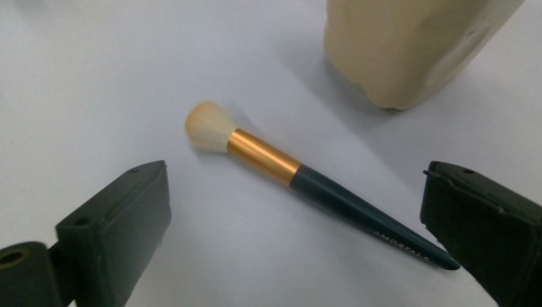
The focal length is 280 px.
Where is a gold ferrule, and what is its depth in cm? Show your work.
Location: (249, 149)
Edge pixels: (229, 138), (294, 174)
Apparent span = sqrt((294 - 229)**2 + (174 - 138)**2) = 74 px
Actual span ~ 4.6 cm
Depth = focal length * actual span / apparent span = 280 * 4.6 / 74 = 17.4 cm
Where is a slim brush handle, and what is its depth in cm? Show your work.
Location: (311, 183)
Edge pixels: (296, 175), (451, 269)
Apparent span = sqrt((451 - 296)**2 + (269 - 175)**2) = 181 px
Actual span ~ 9.8 cm
Depth = focal length * actual span / apparent span = 280 * 9.8 / 181 = 15.2 cm
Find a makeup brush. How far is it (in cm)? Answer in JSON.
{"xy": [214, 131], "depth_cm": 17.1}
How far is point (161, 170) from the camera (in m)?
0.077
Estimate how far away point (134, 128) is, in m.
0.205
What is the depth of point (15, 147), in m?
0.207
